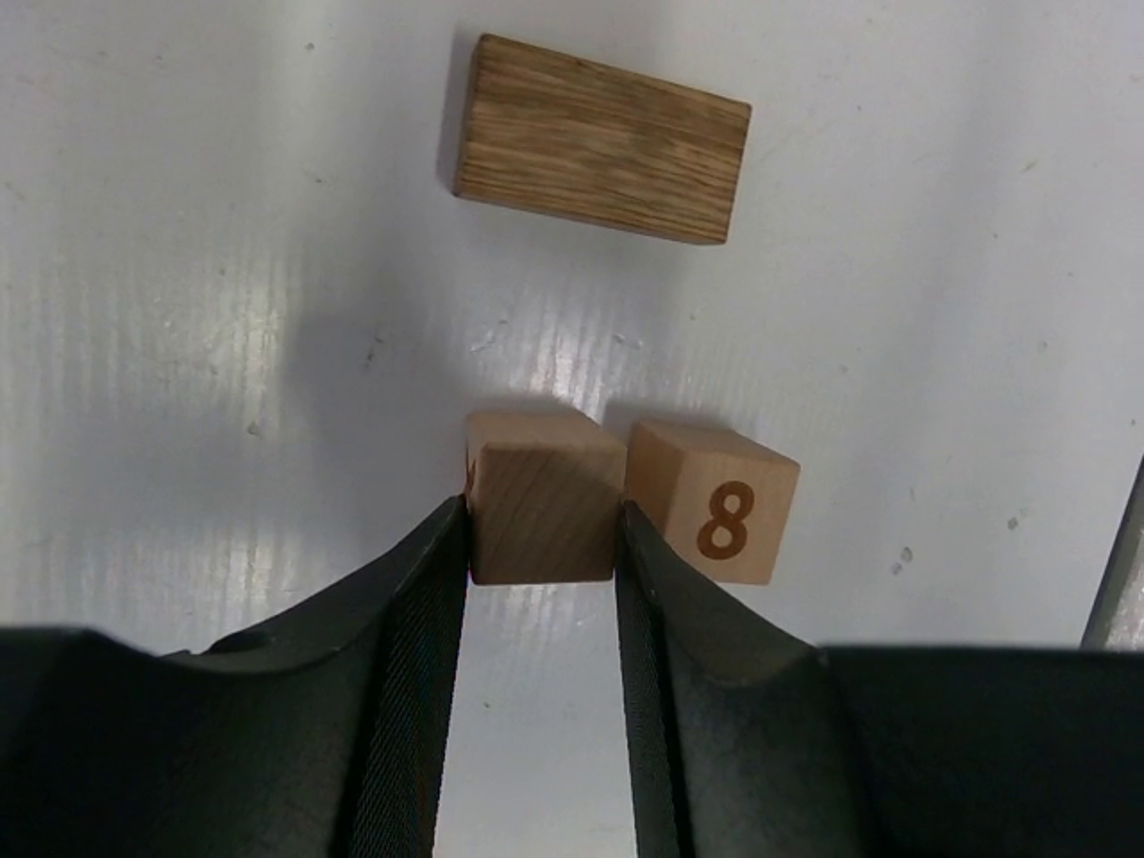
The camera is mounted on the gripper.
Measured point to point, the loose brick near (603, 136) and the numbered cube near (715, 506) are 8.0 centimeters apart.
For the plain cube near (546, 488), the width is 3.1 centimeters.
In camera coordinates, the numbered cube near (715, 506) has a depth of 15.1 centimeters.
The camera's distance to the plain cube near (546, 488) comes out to 13.8 centimeters.
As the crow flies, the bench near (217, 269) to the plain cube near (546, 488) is 8.0 centimeters.
